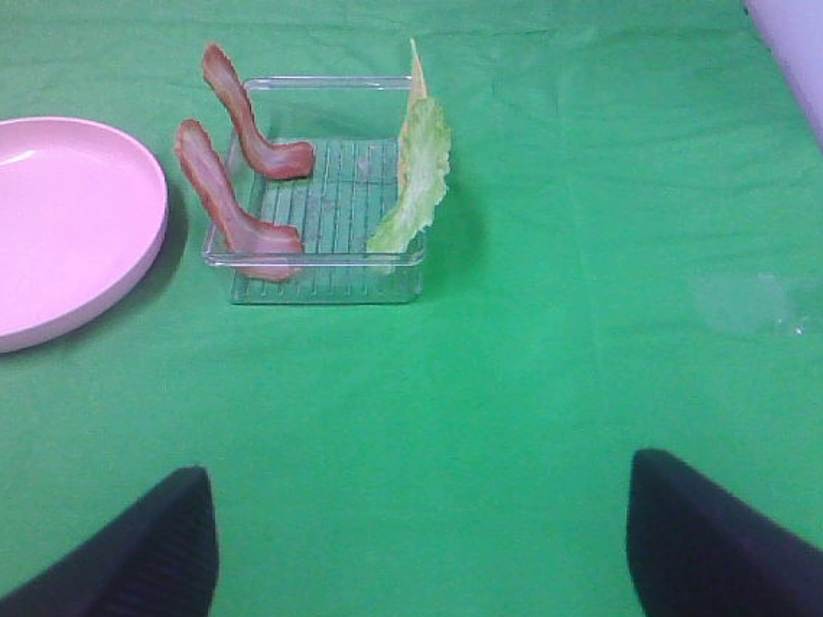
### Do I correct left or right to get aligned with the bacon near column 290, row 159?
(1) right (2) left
2

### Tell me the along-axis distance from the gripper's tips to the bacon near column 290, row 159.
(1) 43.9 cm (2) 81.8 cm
1

